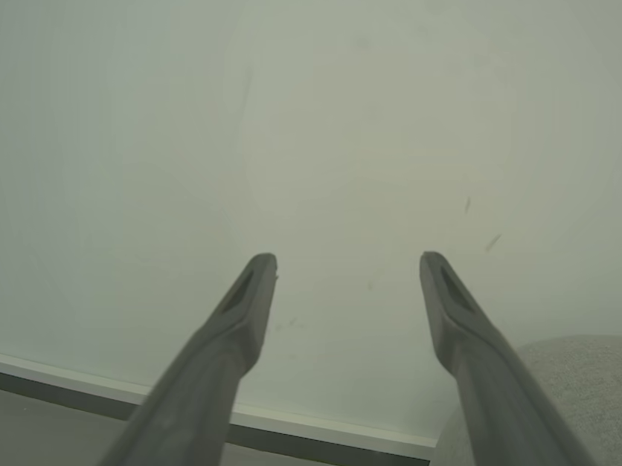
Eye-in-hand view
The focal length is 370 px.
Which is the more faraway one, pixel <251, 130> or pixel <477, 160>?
Of the two, pixel <251, 130> and pixel <477, 160>, the farther is pixel <251, 130>.
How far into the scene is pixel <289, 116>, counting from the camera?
From the lens, pixel <289, 116> is about 354 millimetres away.
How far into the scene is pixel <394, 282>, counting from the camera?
Pixel <394, 282> appears at a camera distance of 369 millimetres.
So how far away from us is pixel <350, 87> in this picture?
In this image, the depth of pixel <350, 87> is roughly 332 millimetres.
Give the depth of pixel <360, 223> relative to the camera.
In camera coordinates, pixel <360, 223> has a depth of 362 millimetres.
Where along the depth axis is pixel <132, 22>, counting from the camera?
In this image, the depth of pixel <132, 22> is roughly 371 millimetres.
